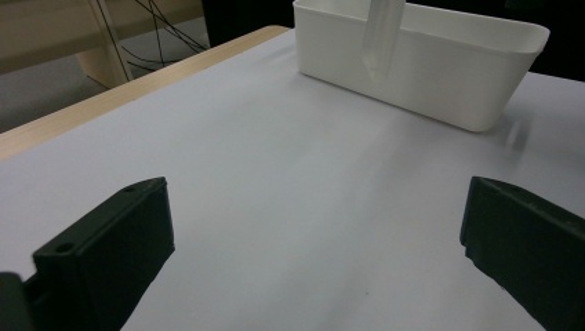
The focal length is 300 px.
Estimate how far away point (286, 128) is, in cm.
34.7
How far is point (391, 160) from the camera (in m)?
0.307
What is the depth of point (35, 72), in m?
1.885
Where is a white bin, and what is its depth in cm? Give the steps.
Pixel: (443, 76)
Opposite edges: (296, 41), (520, 80)
Apparent span = sqrt((520 - 296)**2 + (80 - 41)**2) = 227 px
Physical span ~ 26.0 cm
Distance from the camera = focal length * physical span / apparent span = 300 * 26.0 / 227 = 34.4 cm
